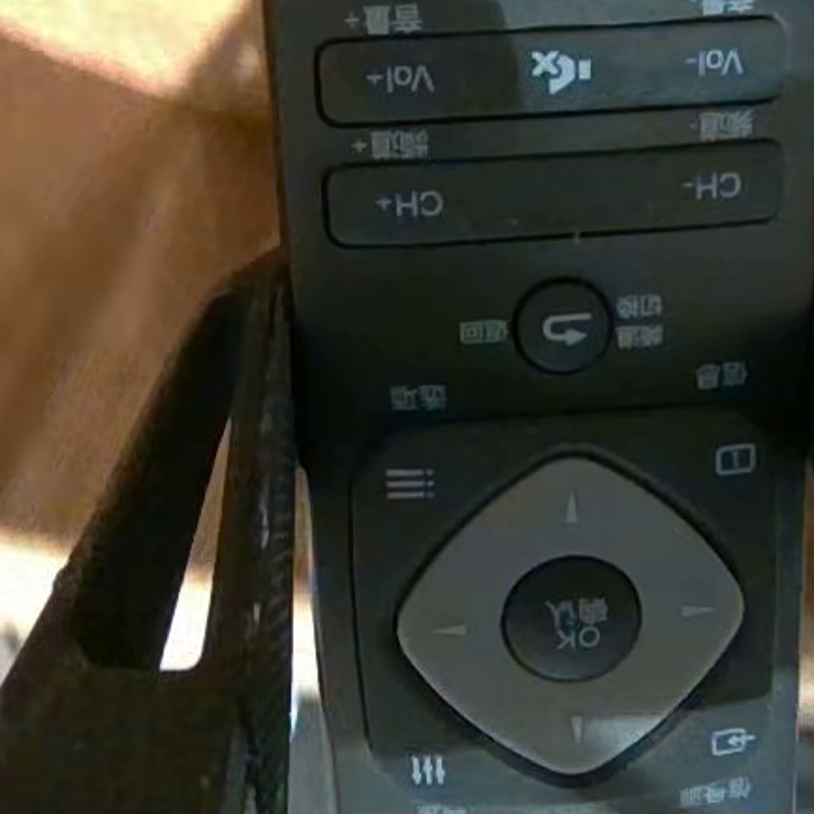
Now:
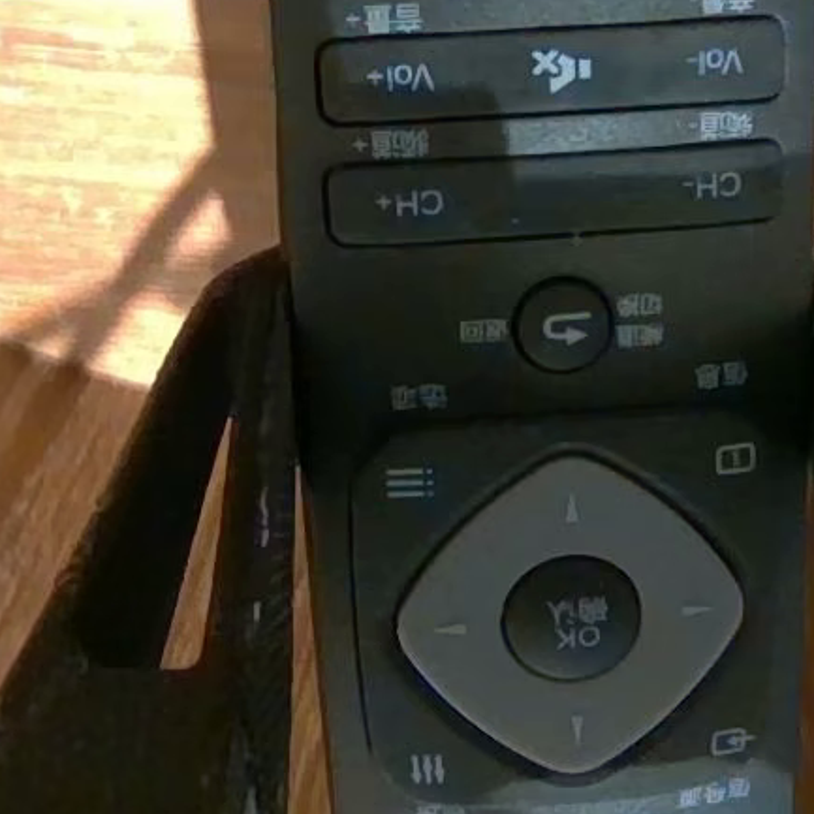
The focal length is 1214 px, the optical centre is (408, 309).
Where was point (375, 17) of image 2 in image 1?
moved
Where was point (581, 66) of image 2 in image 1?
moved
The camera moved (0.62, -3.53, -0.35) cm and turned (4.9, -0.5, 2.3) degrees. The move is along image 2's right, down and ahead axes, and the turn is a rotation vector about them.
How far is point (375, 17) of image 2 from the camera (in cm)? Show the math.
In image 1: it moved, so can't triangulate
Depth by eye ≈ 9.9 cm
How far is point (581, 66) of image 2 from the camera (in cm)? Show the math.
In image 1: it moved, so can't triangulate
Depth by eye ≈ 10.0 cm
